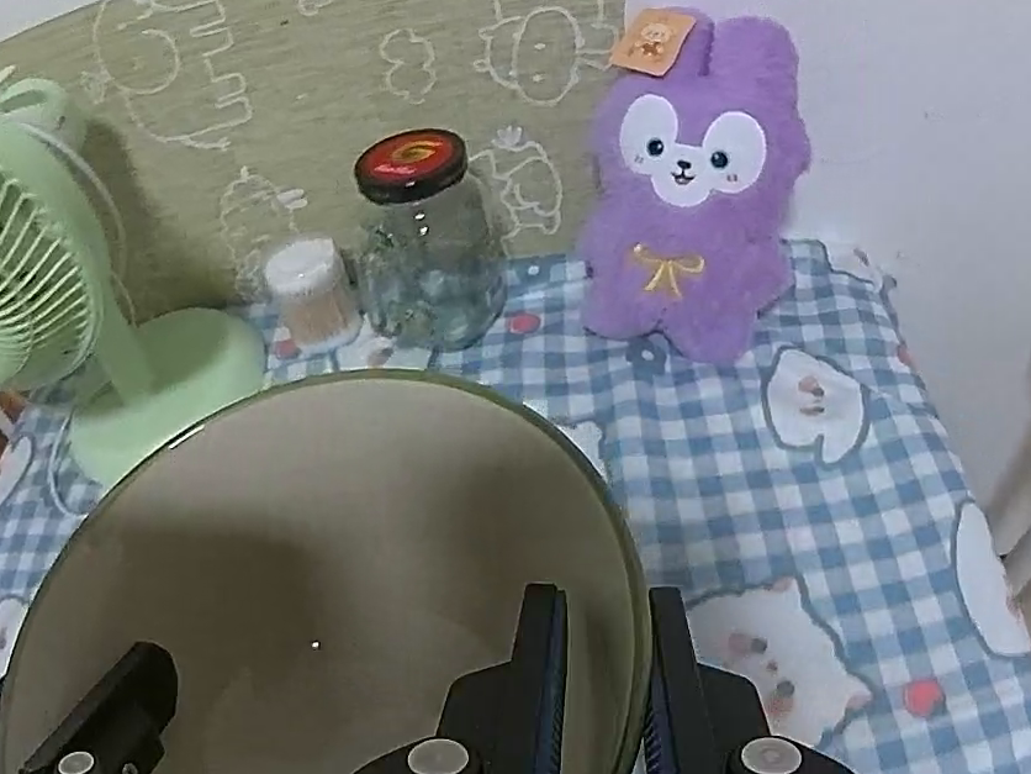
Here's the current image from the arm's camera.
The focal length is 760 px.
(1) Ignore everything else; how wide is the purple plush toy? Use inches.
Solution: 5
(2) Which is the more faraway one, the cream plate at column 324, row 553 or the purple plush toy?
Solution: purple plush toy
